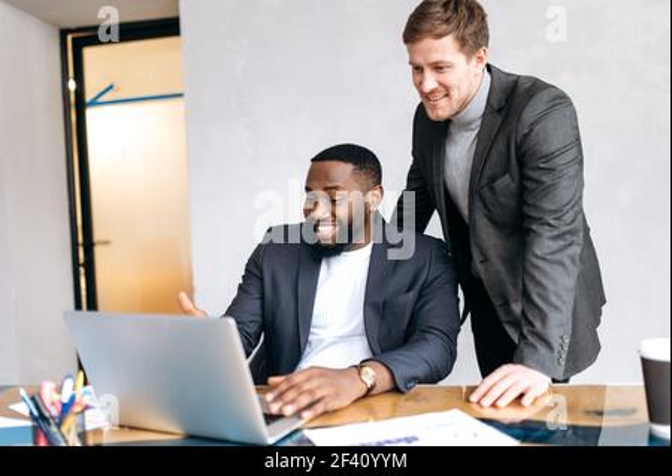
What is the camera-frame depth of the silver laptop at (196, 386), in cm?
118.3
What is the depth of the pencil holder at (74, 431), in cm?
116.2
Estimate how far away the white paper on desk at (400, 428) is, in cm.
123.3
